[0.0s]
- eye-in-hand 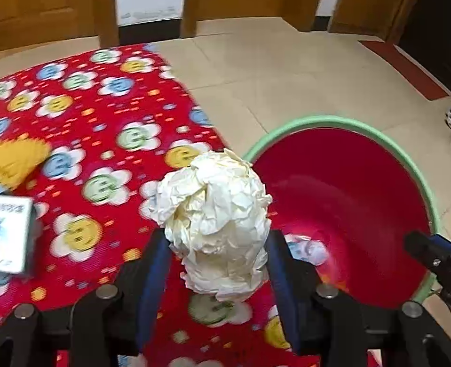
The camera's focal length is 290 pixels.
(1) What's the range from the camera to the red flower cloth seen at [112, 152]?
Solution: About 0.235 m.
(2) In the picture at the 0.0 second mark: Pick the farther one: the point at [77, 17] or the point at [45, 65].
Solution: I'd go with the point at [77, 17].
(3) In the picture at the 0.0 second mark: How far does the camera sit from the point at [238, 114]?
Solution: Looks like 1.133 m.
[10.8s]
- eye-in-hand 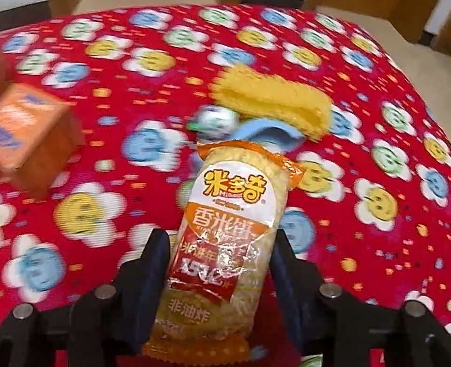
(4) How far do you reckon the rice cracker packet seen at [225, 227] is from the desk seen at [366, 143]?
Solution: I get 0.158 m.
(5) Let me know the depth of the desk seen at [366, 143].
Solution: About 0.208 m.
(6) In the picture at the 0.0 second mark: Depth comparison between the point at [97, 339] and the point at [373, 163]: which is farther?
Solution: The point at [373, 163] lies farther out.
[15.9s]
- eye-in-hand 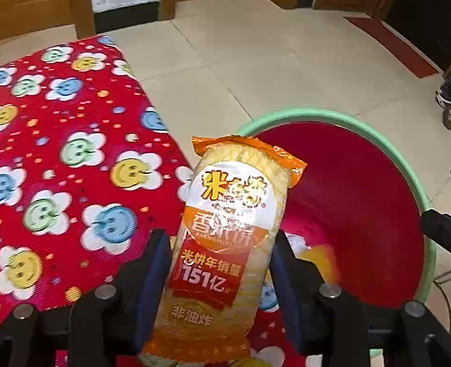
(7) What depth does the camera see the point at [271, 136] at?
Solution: It's about 0.289 m away.
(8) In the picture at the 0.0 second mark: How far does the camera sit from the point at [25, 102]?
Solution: About 0.257 m.
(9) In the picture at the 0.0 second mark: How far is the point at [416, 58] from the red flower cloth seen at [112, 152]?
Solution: My estimate is 2.690 m.
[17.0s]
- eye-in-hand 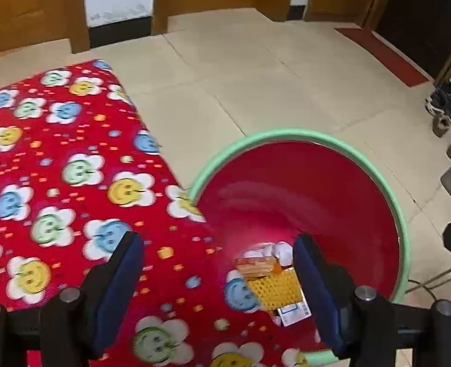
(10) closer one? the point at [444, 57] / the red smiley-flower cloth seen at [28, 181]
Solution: The red smiley-flower cloth seen at [28, 181] is the nearer one.
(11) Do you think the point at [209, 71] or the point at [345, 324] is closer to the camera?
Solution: Should be the point at [345, 324].
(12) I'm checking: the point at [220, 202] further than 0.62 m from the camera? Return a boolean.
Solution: false
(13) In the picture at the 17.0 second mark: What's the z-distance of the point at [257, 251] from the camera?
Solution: 0.473 m, roughly.
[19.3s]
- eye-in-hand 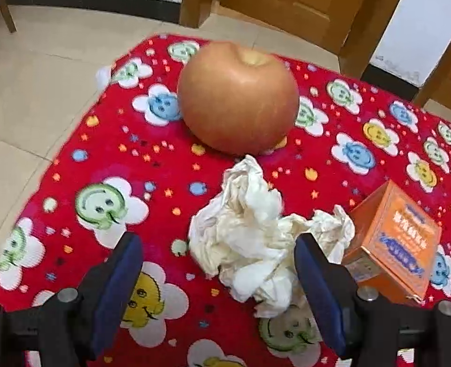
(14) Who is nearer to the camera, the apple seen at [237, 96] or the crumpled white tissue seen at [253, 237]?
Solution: It's the crumpled white tissue.
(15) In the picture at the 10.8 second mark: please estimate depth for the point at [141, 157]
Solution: Somewhere near 0.174 m.
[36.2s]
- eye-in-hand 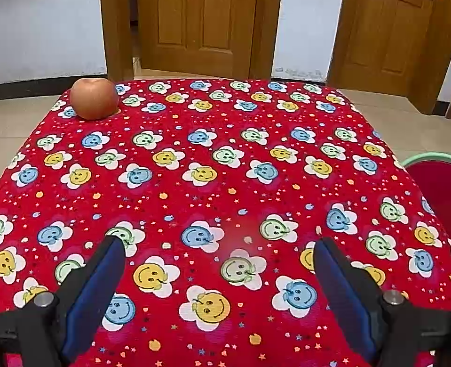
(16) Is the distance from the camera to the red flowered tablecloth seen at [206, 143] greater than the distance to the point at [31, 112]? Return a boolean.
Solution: false
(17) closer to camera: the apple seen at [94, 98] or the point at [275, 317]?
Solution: Going with the point at [275, 317].
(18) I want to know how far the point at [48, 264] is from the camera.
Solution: The camera is 0.218 m from the point at [48, 264].
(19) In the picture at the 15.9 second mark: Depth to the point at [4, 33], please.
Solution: Roughly 1.089 m.
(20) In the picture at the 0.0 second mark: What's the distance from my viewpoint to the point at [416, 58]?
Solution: It's about 1.957 m away.
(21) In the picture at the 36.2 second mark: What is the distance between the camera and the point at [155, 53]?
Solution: Roughly 1.790 m from the viewpoint.
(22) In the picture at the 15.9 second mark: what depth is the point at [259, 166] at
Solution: 0.115 m or so.
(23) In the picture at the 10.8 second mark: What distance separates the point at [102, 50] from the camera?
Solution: The point at [102, 50] sits about 0.222 m away.
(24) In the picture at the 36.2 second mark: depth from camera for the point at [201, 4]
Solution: About 1.517 m from the camera.
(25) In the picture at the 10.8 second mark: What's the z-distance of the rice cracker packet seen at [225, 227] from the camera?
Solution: That's 0.106 m.
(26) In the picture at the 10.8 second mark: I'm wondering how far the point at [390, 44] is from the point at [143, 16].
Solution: They're about 1.771 m apart.
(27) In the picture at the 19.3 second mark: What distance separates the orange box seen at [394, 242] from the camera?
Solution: Somewhere near 0.110 m.
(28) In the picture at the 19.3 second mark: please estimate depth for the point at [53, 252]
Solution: The depth is 0.120 m.
